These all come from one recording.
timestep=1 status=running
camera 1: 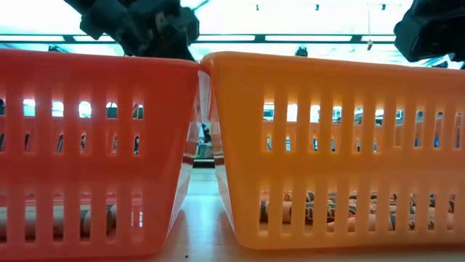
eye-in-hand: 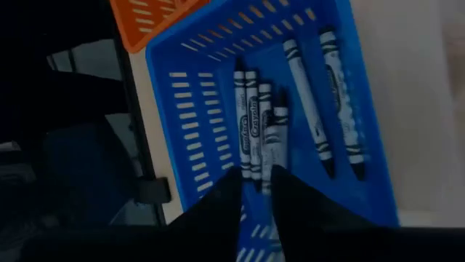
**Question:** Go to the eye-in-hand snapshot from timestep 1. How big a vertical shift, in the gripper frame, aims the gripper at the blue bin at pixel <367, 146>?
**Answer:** Up 0.7 in

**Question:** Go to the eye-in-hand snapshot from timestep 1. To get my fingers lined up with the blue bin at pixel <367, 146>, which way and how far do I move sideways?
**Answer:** Right 1.7 in

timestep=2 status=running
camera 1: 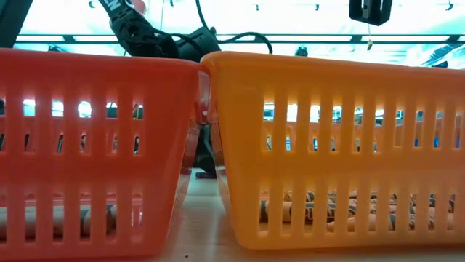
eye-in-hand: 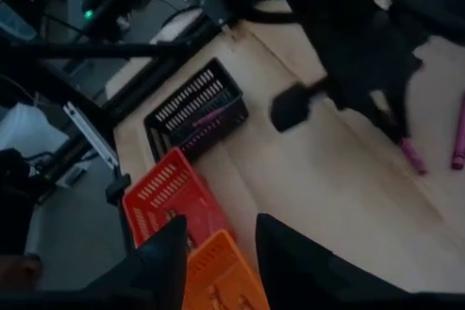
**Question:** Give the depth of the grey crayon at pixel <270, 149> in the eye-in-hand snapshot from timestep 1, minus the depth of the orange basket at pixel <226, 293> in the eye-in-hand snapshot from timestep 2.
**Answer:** -7.1 in

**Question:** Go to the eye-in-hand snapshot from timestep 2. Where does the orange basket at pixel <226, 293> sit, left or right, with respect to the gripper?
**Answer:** Right

